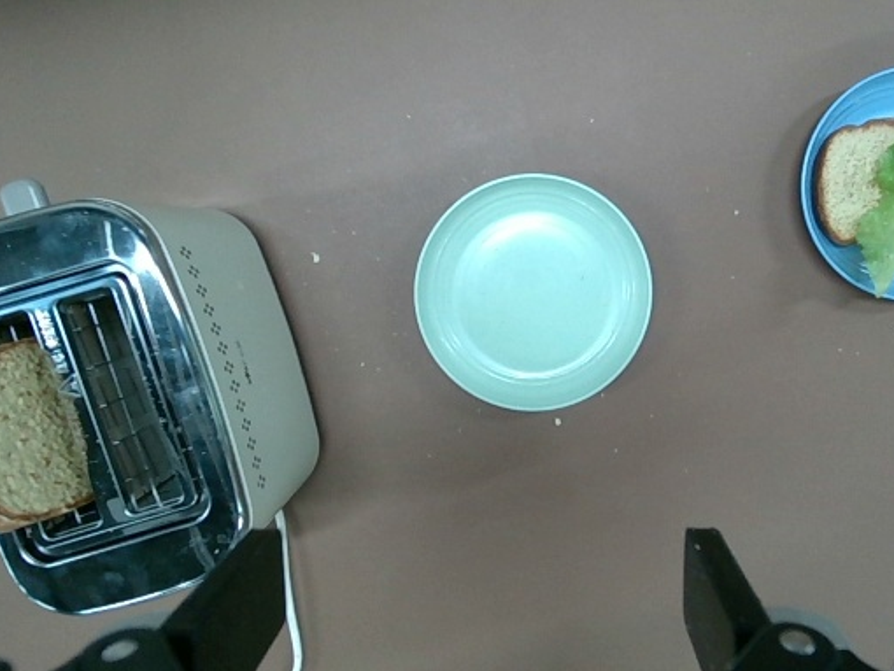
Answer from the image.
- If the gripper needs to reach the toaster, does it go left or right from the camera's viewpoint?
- left
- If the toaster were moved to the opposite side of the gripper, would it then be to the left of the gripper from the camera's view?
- no
